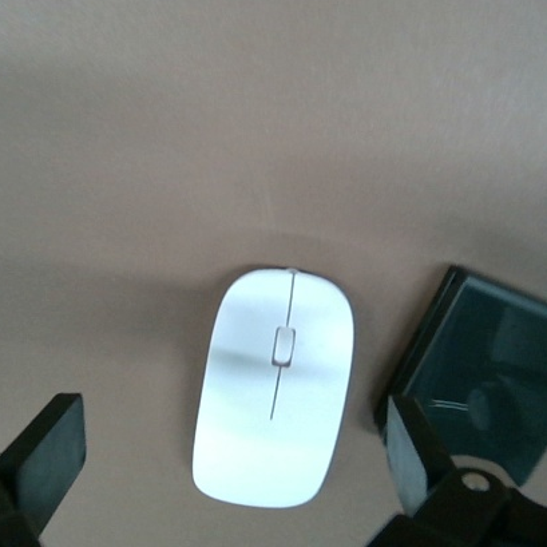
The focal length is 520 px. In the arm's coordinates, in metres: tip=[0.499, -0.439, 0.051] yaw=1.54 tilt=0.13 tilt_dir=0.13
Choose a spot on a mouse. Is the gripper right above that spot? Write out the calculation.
Mouse: pixel (281, 349)
Spot straight below the gripper: (239, 379)
Error right in the picture ≈ 0.016 m
Error up in the picture ≈ 0.011 m
Picture right, in the arm's axes = (cos(yaw), sin(yaw)) = (cos(1.54), sin(1.54)) = (0.031, 1.000)
Picture up, in the arm's axes = (-sin(yaw), cos(yaw)) = (-1.000, 0.031)
Move = error right · picture right + error up · picture up = 0.016 · (0.031, 1.000) + 0.011 · (-1.000, 0.031) = (-0.011, 0.016) m
Target = tip + move = (0.499, -0.439) + (-0.011, 0.016) = (0.488, -0.423) m
Distance to move = √((-0.011)² + 0.016²) = 0.019 m
Lined up (within 0.02 m)? 0.019 < 0.02, so yes
